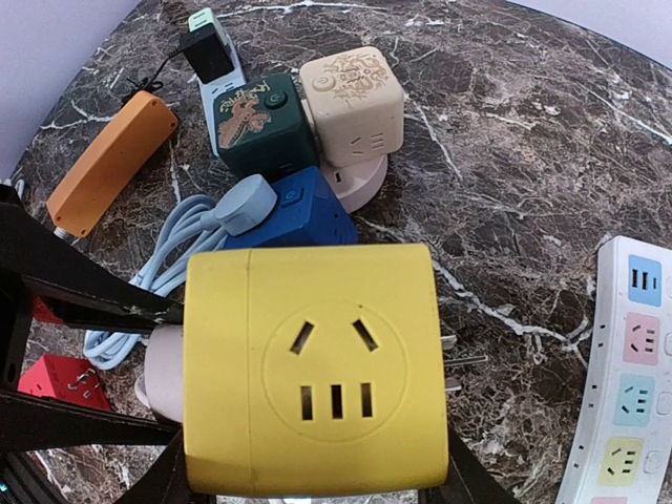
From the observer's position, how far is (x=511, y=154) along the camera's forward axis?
26.3 centimetres

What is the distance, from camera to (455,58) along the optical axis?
0.30 m

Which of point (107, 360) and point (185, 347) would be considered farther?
point (107, 360)

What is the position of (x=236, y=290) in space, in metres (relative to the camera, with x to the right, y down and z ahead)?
(-0.020, 0.008, 0.079)

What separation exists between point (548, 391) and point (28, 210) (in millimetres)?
582

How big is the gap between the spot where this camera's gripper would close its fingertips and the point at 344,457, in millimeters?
29

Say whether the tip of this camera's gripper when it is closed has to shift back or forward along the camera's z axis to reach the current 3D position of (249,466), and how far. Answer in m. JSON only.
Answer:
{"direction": "back", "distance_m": 0.028}

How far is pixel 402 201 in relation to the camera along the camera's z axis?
26.7 centimetres

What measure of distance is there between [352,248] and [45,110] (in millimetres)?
601

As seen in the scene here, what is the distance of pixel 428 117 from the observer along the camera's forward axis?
0.941 ft

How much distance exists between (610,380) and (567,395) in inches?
1.42

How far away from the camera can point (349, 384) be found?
0.237 feet

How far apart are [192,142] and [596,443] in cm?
41.4

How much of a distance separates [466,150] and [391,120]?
9.6 cm

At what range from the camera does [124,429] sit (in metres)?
0.08

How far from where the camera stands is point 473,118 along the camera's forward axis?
0.916ft

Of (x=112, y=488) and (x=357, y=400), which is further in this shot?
(x=112, y=488)

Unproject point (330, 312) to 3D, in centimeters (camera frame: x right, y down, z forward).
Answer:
(0.1, 1.3, 7.7)

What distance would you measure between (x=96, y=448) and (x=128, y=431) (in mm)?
254

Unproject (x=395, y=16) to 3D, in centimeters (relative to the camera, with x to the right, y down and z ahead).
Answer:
(7.7, -26.4, 33.8)

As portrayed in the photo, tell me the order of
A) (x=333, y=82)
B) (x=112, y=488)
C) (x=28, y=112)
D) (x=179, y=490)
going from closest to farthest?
(x=179, y=490) < (x=333, y=82) < (x=112, y=488) < (x=28, y=112)

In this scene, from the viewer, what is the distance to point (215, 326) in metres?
0.08

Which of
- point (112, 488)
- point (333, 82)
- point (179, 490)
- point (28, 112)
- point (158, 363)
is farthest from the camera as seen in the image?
point (28, 112)

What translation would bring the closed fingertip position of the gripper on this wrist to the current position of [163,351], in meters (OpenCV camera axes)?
(-0.048, -0.023, 0.001)

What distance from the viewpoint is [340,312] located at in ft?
0.25

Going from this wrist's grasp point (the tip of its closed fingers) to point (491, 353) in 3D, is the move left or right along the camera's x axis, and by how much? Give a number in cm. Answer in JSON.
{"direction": "right", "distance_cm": 11.2}

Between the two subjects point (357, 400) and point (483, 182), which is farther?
point (483, 182)
